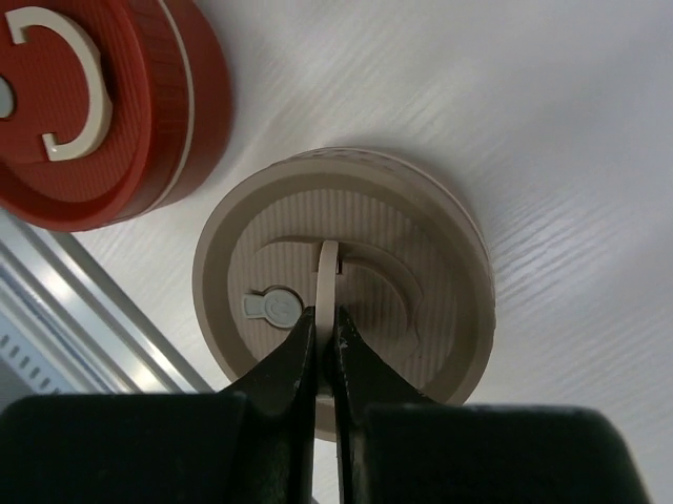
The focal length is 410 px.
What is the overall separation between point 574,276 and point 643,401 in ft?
0.227

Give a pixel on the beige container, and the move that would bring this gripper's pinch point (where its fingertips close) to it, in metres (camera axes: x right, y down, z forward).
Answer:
(421, 242), offset (0.032, -0.025, -0.011)

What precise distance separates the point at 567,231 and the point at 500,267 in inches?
1.23

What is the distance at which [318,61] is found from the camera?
182 millimetres

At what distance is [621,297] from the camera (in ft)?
0.577

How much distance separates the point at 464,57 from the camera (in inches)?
6.48

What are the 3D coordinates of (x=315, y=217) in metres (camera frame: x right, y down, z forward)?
(-0.007, -0.013, 0.142)

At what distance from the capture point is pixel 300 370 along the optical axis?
0.088 meters

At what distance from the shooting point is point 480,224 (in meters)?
0.184

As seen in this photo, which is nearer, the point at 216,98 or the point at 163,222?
the point at 216,98

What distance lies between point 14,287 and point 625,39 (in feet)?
1.233

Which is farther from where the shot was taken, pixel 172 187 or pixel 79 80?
pixel 172 187

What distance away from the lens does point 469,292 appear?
0.453 ft

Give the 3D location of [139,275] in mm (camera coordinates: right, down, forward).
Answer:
(-121, 12, 253)

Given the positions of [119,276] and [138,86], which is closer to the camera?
[138,86]

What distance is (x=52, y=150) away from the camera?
0.164 metres

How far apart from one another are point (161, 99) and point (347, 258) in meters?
0.089

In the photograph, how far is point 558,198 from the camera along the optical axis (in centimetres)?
17.1
